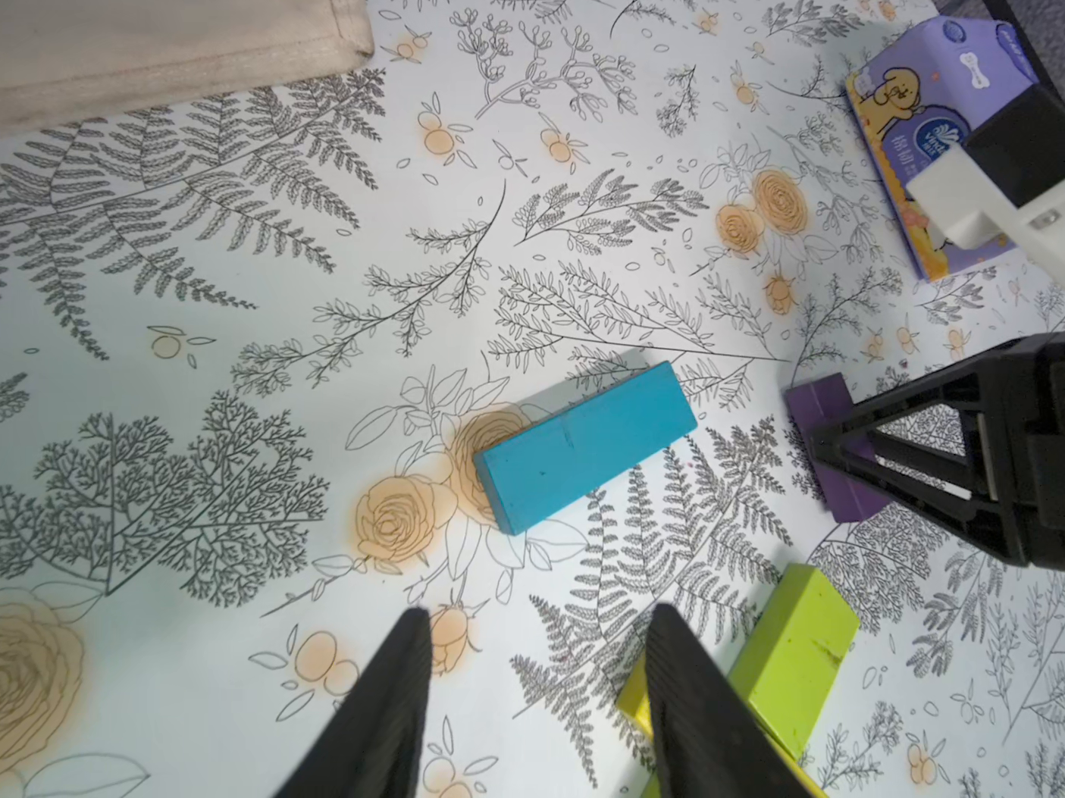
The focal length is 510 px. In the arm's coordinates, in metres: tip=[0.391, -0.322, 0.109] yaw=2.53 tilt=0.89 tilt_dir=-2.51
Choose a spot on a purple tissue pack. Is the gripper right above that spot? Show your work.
Purple tissue pack: at (950, 70)
Spot straight below the gripper: (435, 592)
Offset right in the picture ≈ 0.262 m
Offset up in the picture ≈ 0.245 m
Picture right, in the arm's axes = (cos(yaw), sin(yaw)) = (cos(2.53), sin(2.53)) = (-0.819, 0.574)
Picture up, in the arm's axes = (-sin(yaw), cos(yaw)) = (-0.574, -0.819)
Move = offset right × picture right + offset up × picture up = 0.262 × (-0.819, 0.574) + 0.245 × (-0.574, -0.819) = (-0.355, -0.050) m
New position = tip + move = (0.391, -0.322) + (-0.355, -0.050) = (0.036, -0.372) m
Length of the move = √((-0.355)² + (-0.050)²) = 0.359 m
Lined up (within 0.02 m)? 0.359 ≥ 0.02, so no
